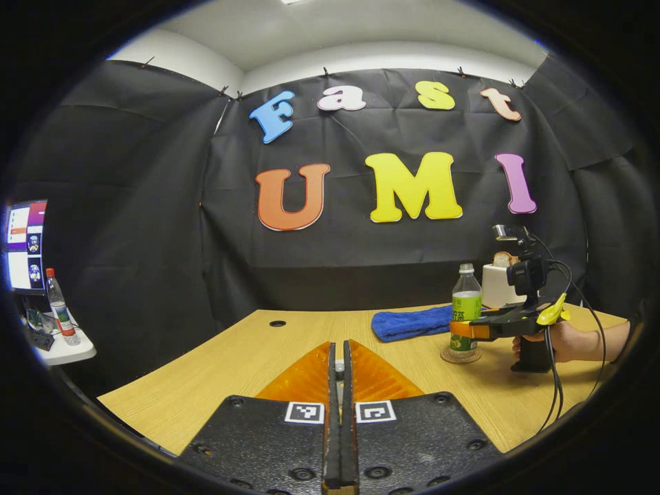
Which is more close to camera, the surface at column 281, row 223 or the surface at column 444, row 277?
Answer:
the surface at column 444, row 277
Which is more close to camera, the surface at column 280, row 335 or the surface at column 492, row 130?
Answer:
the surface at column 280, row 335
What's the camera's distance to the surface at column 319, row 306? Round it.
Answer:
approximately 74 cm
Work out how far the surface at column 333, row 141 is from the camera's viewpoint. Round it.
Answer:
approximately 78 cm
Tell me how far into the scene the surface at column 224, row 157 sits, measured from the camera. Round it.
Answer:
approximately 83 cm
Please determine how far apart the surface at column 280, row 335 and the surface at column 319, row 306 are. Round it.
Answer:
approximately 24 cm
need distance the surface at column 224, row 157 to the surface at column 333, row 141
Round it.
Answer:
approximately 49 cm
